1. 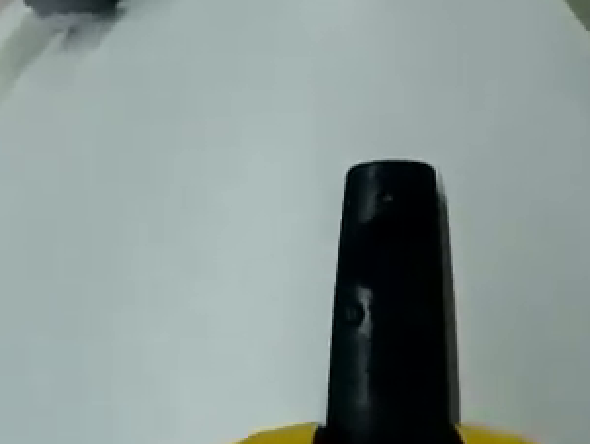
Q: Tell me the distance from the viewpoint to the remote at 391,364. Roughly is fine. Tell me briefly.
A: The remote at 391,364 sits about 119 millimetres away.
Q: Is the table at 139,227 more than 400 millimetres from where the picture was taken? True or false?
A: false
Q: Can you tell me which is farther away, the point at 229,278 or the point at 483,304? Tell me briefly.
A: The point at 229,278, by depth.
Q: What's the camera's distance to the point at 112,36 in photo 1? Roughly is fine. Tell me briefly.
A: 353 millimetres from the camera.
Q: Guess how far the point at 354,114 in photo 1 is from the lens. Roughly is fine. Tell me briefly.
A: About 209 millimetres from the camera.
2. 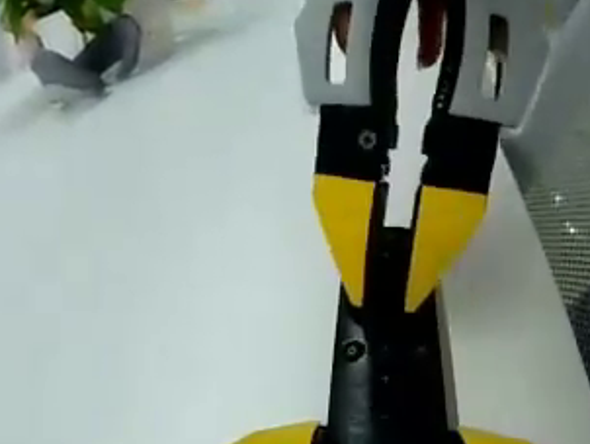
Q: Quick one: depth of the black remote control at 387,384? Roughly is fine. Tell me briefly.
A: Close to 121 millimetres.
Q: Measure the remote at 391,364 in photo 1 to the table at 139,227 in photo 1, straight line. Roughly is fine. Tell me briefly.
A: Approximately 138 millimetres.
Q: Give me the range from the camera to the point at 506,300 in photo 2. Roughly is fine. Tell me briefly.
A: The camera is 158 millimetres from the point at 506,300 in photo 2.
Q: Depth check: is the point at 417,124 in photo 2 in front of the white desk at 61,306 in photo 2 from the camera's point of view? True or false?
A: false
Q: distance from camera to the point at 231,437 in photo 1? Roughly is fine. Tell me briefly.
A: Maybe 132 millimetres.
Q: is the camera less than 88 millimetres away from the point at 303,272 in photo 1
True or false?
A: false
